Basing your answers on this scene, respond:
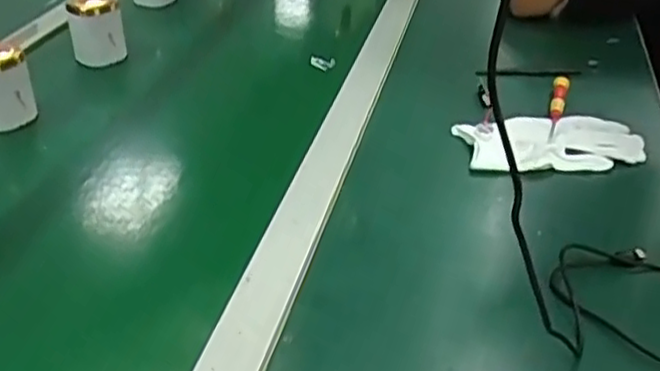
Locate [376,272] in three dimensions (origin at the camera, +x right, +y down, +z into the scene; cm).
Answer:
(3.5, 6.5, 55.0)

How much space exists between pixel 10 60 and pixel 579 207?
54.7cm

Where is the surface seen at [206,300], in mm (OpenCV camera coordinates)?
(-175, 163, 1039)

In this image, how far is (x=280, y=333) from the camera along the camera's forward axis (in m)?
0.481

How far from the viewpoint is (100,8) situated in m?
0.844

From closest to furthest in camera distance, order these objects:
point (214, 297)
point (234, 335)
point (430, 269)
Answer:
point (234, 335) → point (430, 269) → point (214, 297)

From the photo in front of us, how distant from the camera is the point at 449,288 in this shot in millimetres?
567

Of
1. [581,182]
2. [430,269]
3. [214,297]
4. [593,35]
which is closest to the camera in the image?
[430,269]

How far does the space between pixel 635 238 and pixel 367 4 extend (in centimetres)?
58.3

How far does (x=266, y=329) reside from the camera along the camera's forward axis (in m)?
0.495

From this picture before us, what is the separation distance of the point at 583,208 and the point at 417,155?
146 millimetres

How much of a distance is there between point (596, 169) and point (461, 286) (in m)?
0.194

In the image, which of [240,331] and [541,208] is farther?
[541,208]

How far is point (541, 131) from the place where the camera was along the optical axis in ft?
2.304

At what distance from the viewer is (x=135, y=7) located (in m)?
1.007

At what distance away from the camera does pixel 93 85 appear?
2.785 feet

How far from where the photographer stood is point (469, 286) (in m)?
0.570

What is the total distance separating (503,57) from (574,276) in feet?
1.282

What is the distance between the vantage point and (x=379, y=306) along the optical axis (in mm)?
533

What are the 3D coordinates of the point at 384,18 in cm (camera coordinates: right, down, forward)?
(7.1, -21.7, 94.1)

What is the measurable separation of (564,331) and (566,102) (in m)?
0.335

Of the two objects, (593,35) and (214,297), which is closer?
(593,35)

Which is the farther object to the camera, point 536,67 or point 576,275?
point 536,67
